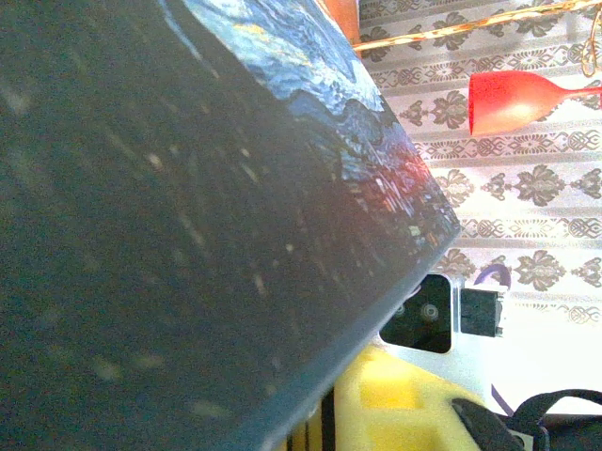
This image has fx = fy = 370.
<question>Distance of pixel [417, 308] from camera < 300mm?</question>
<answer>Yes</answer>
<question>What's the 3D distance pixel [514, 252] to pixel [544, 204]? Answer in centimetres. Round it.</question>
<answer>9</answer>
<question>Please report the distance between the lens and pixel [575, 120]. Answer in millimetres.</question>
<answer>585</answer>
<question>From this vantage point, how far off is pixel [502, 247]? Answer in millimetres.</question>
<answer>620</answer>
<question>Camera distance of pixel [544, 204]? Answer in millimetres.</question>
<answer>600</answer>
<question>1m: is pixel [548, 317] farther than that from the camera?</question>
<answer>No</answer>
